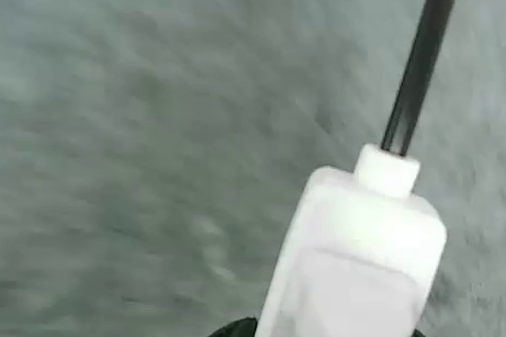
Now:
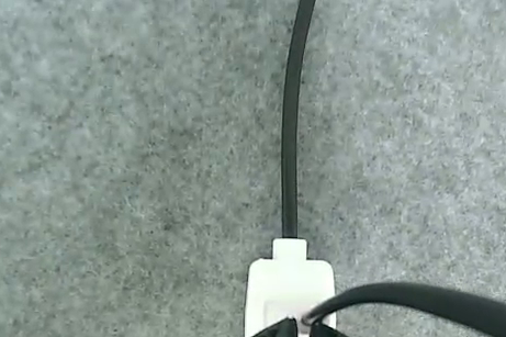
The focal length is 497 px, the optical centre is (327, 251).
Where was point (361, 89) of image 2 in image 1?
[495, 41]
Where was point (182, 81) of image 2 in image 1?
out of view
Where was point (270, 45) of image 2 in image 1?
out of view
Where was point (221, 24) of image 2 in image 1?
out of view
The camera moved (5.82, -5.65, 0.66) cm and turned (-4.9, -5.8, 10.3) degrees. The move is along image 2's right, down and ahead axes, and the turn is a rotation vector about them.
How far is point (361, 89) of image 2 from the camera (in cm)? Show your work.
In image 1: (495, 41)
Lens distortion: small
Without the rotation = (495, 41) rotated by (4.9, 5.8, -10.3) degrees = (514, -54)
Shift in x = 514 − 361 = 153 px
Pixels from centre = 514 − 327 = 187 px
Depth = (focal length × move right − pixels from centre × move ahead) / shift = (497 × 5.82 − 187 × 0.66) / 153 = (2892.54 − 123.42) / 153 = 2769.12 / 153 = 18.1 cm
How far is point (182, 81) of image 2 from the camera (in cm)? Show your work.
In image 1: out of view, so can't triangulate
Depth ≈ 17.2 cm
